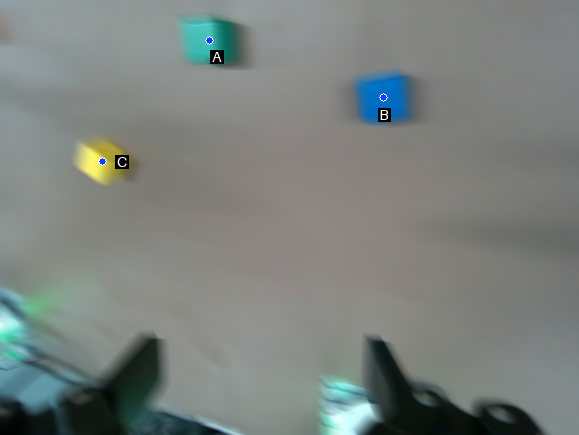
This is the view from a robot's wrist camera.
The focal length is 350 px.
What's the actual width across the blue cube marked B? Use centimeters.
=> 5.6 centimeters.
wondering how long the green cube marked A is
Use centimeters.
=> 7.0 centimeters.
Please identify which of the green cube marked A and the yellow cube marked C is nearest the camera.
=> The green cube.
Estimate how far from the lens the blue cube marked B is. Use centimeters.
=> 40.7 centimeters.
